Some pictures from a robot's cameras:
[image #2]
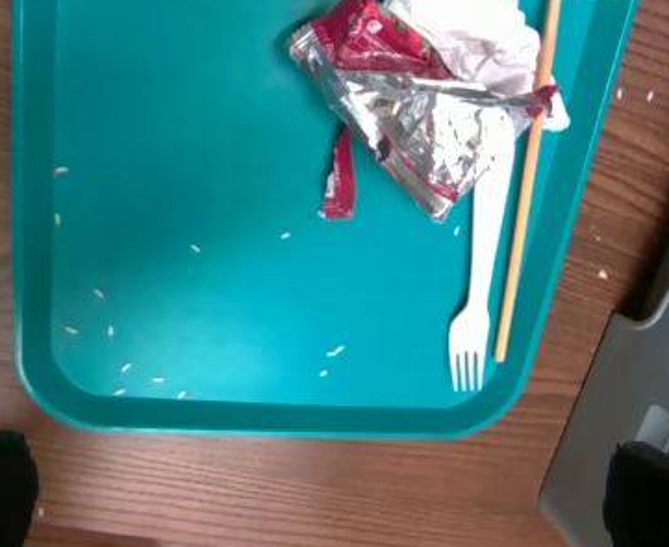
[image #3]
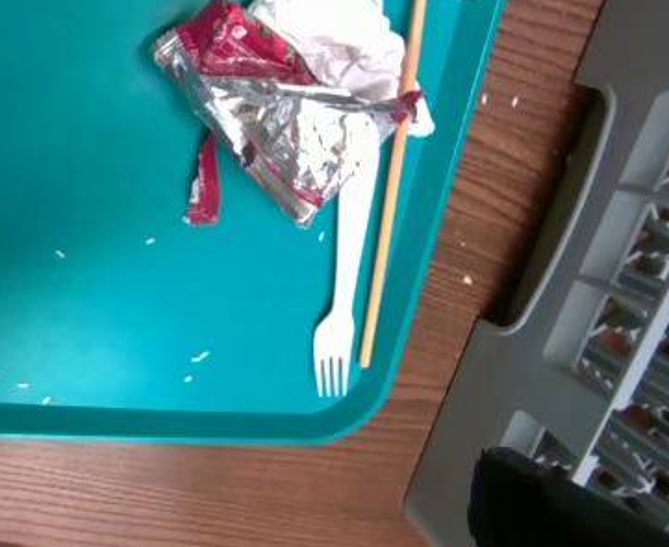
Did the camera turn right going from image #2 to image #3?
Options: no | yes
yes
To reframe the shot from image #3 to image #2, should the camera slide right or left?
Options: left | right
left
